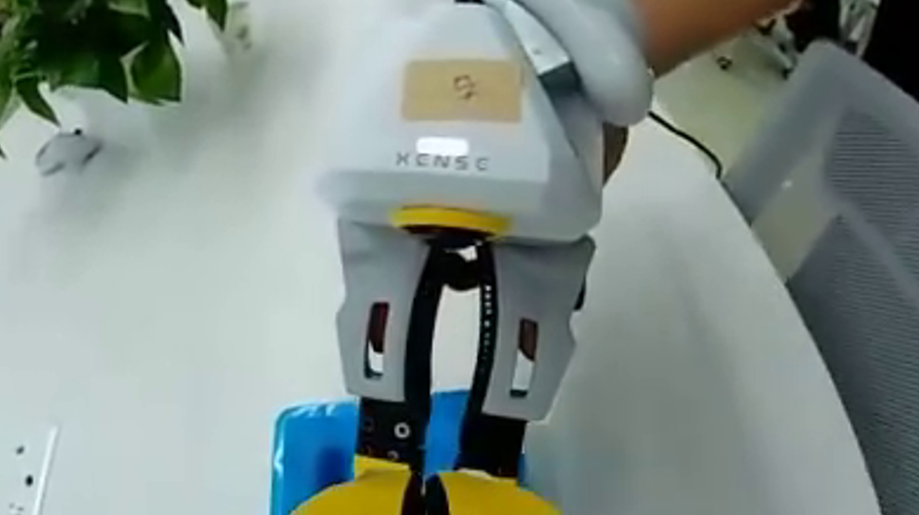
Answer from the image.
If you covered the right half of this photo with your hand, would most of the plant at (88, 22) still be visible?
Yes.
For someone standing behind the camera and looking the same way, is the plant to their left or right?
Left.
